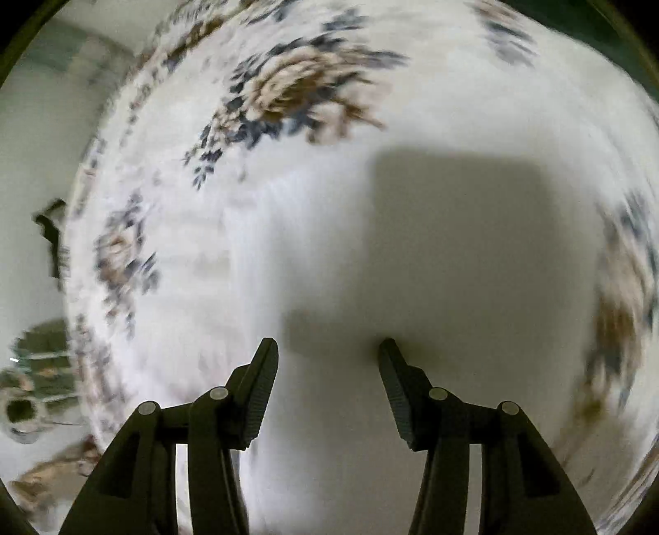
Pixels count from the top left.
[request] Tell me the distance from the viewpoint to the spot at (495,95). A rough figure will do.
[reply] 66 millimetres
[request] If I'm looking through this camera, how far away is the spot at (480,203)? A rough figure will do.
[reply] 73 millimetres
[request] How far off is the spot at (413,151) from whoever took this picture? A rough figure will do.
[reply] 79 millimetres
